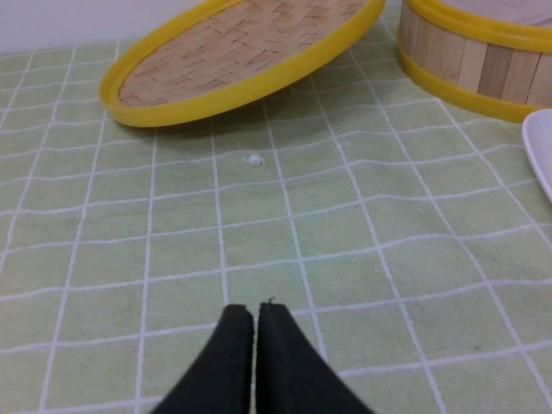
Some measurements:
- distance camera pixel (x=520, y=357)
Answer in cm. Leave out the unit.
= 26.2
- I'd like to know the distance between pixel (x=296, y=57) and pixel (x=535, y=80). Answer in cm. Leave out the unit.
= 17.6
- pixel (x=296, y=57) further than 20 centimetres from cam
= Yes.
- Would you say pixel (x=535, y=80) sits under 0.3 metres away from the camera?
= No.
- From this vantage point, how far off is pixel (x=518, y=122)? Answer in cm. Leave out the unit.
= 41.2
